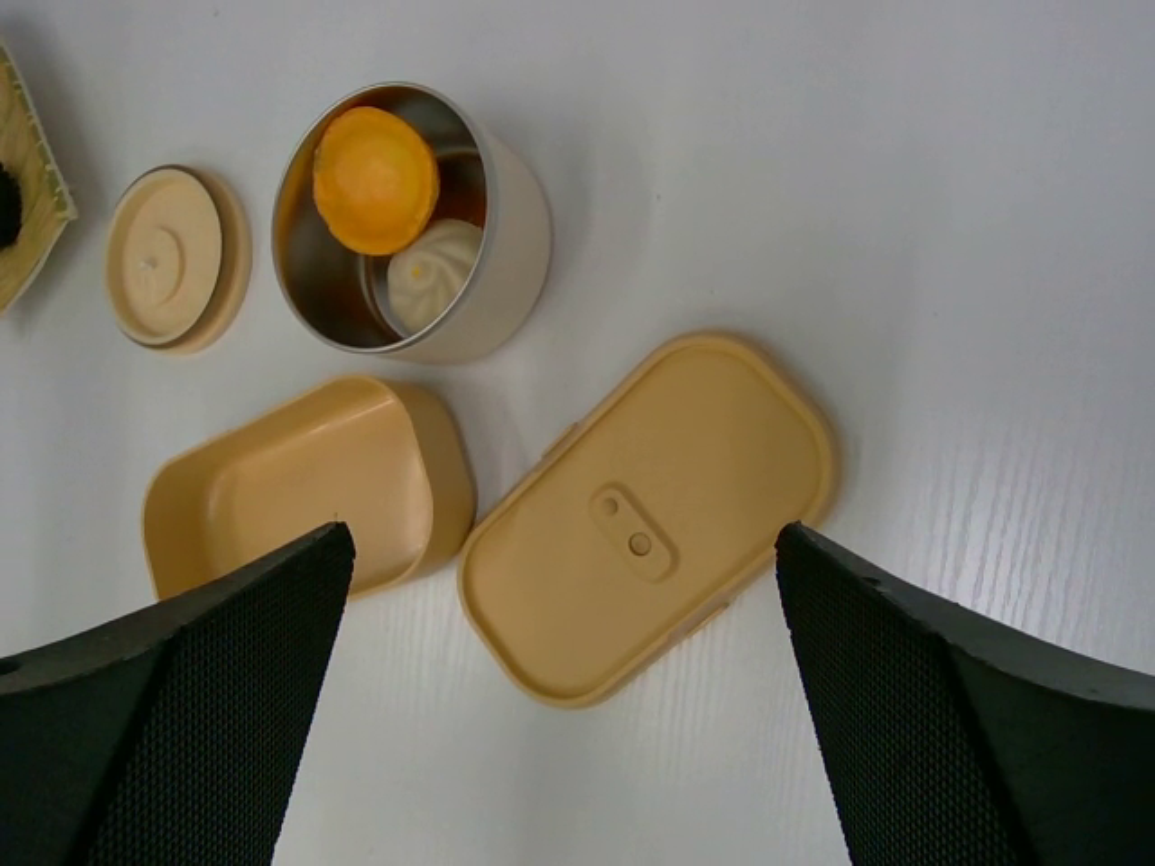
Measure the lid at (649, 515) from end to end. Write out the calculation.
Physical span ≈ 18.3 cm
Endpoints: (496, 655), (791, 386)
Apparent span = sqrt((791 - 496)^2 + (655 - 386)^2) = 399 px
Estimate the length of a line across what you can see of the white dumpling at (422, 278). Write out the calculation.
Physical span ≈ 5.5 cm
Endpoints: (392, 309), (475, 226)
Apparent span = sqrt((475 - 392)^2 + (309 - 226)^2) = 117 px
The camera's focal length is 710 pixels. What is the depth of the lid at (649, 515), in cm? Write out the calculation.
Depth = focal length * physical span / apparent span = 710 * 18.3 / 399 = 32.6 cm
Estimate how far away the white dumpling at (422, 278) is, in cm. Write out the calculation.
Depth = focal length * physical span / apparent span = 710 * 5.5 / 117 = 33.4 cm
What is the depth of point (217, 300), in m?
0.406
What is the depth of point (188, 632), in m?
0.088
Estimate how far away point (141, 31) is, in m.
0.449
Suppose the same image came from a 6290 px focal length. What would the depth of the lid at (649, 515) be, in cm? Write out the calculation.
Depth = focal length * physical span / apparent span = 6290 * 18.3 / 399 = 288.5 cm
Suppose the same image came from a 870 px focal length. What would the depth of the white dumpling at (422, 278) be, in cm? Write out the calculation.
Depth = focal length * physical span / apparent span = 870 * 5.5 / 117 = 40.9 cm
